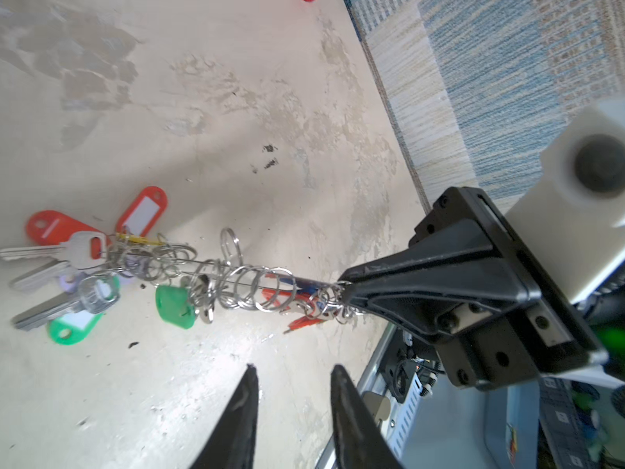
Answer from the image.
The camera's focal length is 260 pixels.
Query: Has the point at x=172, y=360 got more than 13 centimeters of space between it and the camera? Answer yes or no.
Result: yes
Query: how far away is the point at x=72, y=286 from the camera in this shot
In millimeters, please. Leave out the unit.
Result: 168
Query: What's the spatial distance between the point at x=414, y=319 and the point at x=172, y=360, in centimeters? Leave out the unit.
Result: 18.6
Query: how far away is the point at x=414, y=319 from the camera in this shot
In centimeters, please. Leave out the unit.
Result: 16.4
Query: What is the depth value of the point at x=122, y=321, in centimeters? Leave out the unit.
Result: 18.8
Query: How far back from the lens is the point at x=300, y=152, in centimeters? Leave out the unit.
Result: 35.5
